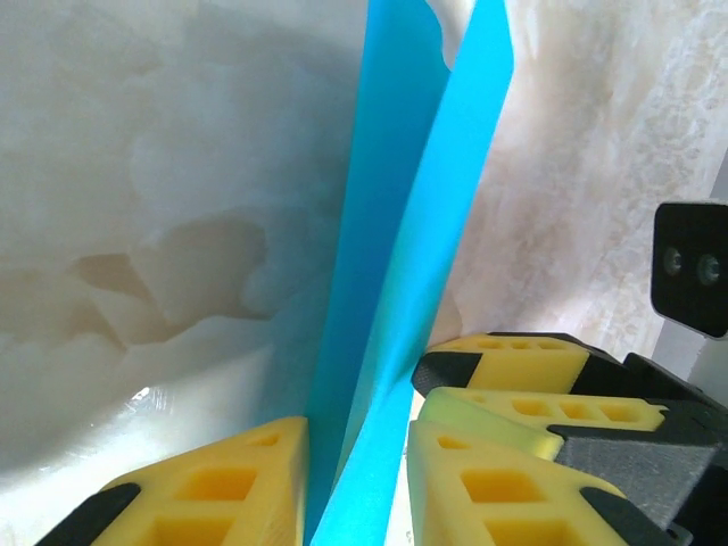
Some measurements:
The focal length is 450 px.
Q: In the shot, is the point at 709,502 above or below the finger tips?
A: below
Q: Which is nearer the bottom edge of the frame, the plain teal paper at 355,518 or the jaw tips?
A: the plain teal paper at 355,518
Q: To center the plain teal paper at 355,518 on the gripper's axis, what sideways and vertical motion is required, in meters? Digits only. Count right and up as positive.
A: (-0.001, -0.073)
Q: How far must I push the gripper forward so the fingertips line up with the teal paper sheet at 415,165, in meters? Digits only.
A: 0.055
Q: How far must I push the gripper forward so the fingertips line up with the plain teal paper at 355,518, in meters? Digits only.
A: 0.034
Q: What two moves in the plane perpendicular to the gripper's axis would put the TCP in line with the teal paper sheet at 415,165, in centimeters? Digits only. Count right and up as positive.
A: (1.5, 4.5)
